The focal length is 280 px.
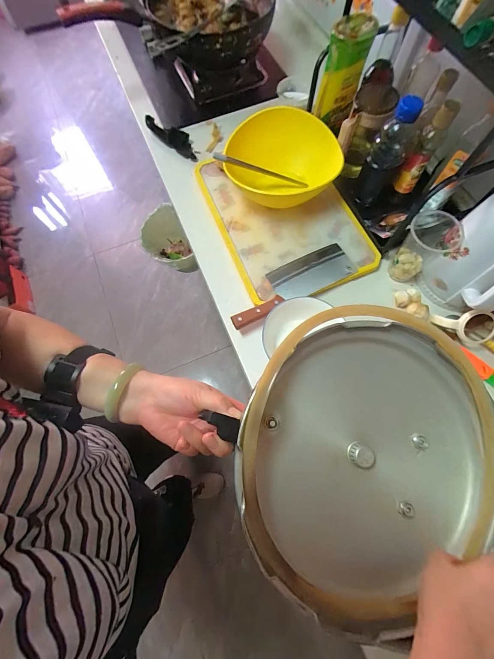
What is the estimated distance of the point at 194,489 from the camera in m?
1.122

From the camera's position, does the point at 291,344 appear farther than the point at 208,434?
Yes

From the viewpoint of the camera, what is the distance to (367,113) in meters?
0.570

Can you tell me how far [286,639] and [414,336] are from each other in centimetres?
116.0

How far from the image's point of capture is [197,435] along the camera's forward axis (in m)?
0.275

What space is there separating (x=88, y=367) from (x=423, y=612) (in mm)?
396

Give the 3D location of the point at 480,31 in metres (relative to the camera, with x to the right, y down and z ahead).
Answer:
(0.283, -0.361, 0.341)

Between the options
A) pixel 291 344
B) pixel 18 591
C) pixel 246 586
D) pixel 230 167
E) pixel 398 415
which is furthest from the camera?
pixel 246 586

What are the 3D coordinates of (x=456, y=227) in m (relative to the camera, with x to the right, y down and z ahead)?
(0.376, -0.184, 0.504)

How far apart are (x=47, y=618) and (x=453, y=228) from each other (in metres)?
0.714

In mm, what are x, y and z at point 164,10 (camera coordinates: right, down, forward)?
(-212, -820, 721)

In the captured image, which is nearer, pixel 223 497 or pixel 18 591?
pixel 18 591

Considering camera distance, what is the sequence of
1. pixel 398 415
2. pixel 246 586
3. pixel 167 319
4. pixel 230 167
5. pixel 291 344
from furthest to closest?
pixel 167 319
pixel 246 586
pixel 230 167
pixel 398 415
pixel 291 344

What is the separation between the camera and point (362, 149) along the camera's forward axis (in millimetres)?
692

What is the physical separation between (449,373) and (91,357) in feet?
1.421

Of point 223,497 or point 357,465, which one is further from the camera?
point 223,497

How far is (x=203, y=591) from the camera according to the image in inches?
40.64

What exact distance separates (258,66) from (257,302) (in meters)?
0.746

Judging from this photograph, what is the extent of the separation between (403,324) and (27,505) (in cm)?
40.9

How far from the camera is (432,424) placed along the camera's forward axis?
35.0 centimetres

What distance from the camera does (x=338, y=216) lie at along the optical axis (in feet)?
2.140

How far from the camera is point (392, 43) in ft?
1.937

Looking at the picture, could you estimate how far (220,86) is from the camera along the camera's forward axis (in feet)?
2.684
